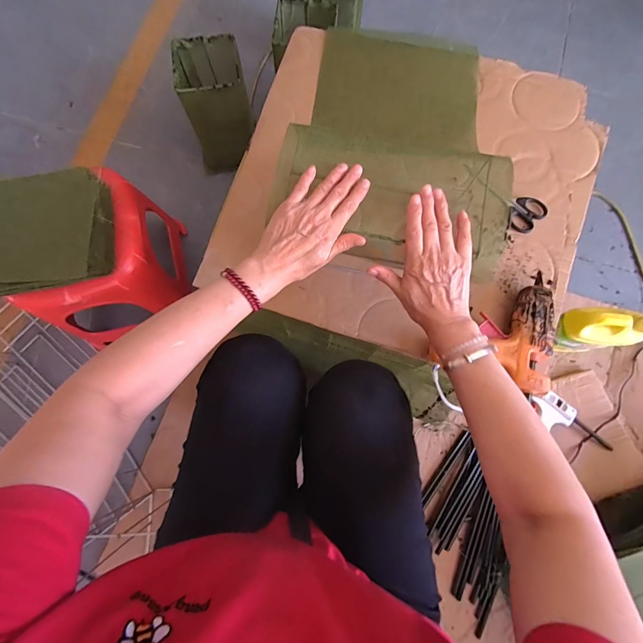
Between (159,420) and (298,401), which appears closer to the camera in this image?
(298,401)

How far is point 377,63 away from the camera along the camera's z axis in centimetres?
61.3

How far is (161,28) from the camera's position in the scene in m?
1.068

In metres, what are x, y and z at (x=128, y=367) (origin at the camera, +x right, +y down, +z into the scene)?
(-0.184, 0.044, 0.319)

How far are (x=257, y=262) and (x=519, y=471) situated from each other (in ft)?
1.105

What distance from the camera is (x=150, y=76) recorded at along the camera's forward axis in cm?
105.3

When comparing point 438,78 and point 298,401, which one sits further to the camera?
point 438,78

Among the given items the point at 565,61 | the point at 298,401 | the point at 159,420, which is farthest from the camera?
the point at 565,61

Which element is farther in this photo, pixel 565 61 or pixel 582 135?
pixel 565 61

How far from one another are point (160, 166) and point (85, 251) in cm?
54.0

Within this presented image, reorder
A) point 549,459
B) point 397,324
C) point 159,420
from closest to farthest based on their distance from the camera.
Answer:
1. point 549,459
2. point 397,324
3. point 159,420

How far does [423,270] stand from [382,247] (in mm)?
57

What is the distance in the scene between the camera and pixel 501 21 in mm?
1084

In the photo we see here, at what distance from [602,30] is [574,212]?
102.9 cm

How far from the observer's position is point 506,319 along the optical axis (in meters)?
0.517

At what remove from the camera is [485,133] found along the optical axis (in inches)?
23.01

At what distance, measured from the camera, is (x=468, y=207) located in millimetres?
563

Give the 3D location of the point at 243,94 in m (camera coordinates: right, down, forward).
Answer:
(-0.197, -0.572, 0.841)

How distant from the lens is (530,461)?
306 millimetres

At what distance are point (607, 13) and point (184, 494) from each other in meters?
1.781

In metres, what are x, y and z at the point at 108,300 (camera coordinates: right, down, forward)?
(-0.403, -0.041, 0.633)

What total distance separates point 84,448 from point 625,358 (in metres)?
1.096

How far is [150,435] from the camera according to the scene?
0.796 metres
